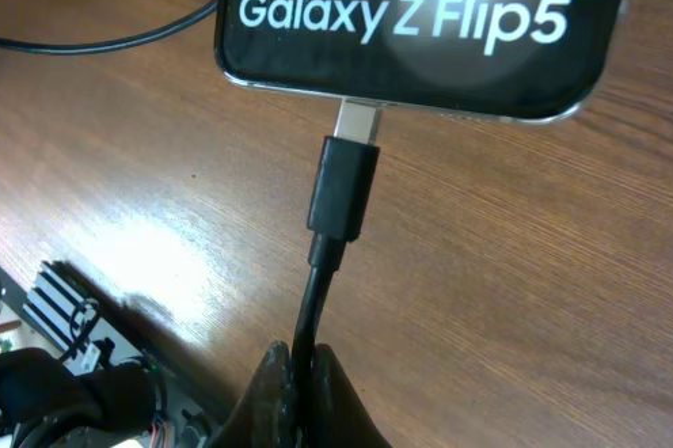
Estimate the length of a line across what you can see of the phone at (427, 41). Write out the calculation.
Real span ≈ 6.7 cm
Edge pixels: (216, 41), (609, 41)
Span in the image = 609 - 216 = 393 px
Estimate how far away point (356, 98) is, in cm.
7.8
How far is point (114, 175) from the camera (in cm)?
48.7
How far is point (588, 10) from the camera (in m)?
0.060
